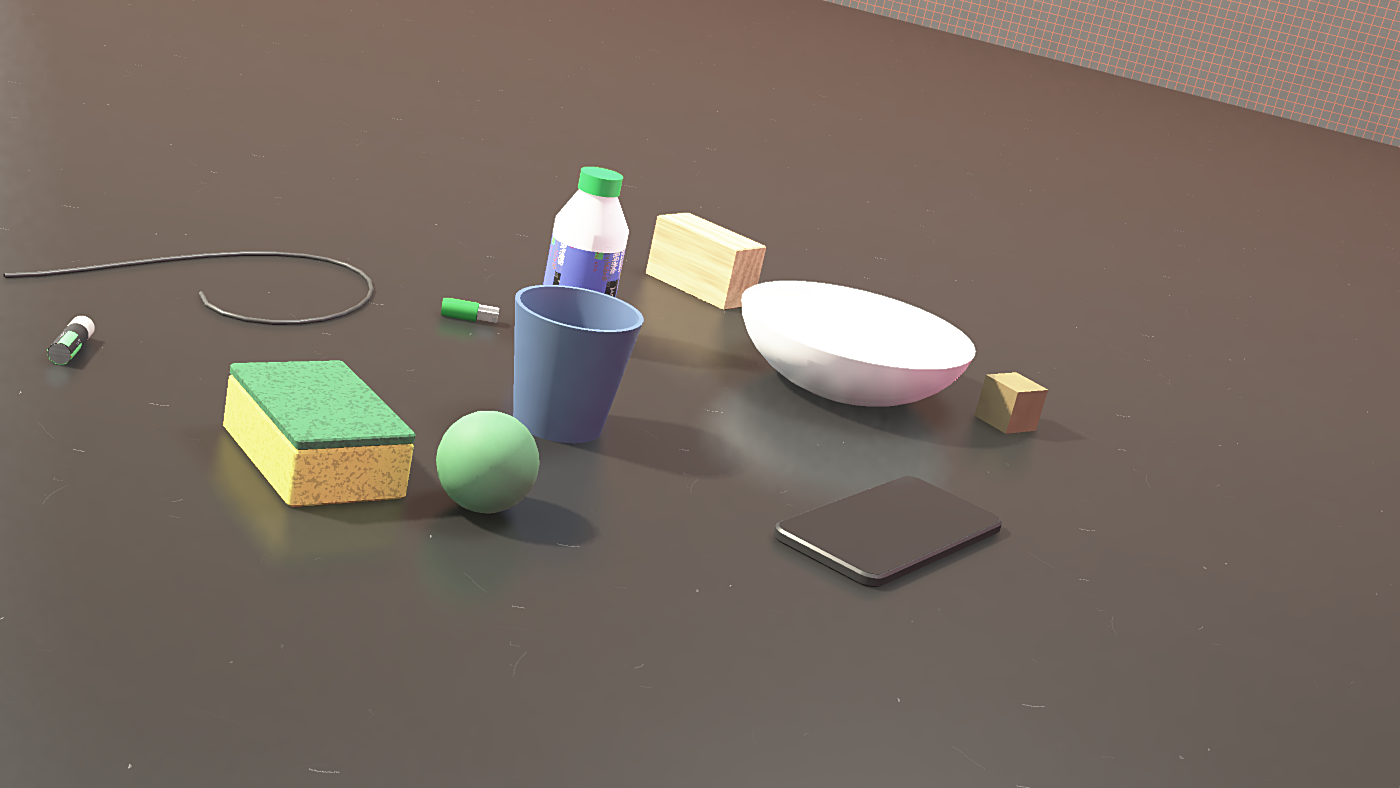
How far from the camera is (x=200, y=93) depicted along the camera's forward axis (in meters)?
1.707

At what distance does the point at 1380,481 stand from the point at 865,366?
1.479 ft

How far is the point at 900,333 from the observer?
52.68 inches

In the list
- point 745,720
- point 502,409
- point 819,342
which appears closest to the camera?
point 745,720

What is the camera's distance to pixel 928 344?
4.335 ft

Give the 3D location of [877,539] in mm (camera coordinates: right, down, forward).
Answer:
(105, 86, 1016)

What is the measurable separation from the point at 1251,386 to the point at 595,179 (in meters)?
0.652

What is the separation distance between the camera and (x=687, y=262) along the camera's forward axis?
141.5 centimetres

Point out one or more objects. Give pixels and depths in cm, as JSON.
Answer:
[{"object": "sponge", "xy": [318, 432], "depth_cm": 91.5}, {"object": "plug", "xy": [468, 310], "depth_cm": 124.2}]

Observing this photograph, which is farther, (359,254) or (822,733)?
(359,254)

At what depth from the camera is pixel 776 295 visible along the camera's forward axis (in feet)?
4.343

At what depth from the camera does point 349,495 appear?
931 millimetres

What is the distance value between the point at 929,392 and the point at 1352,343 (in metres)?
0.708

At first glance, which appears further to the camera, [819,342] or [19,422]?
[819,342]

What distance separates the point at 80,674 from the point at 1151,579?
25.13 inches

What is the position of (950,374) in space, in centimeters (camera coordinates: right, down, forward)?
(17.8, -1.4, 122.2)

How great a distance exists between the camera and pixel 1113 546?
1.103 m

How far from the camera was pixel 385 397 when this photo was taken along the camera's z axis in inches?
42.63
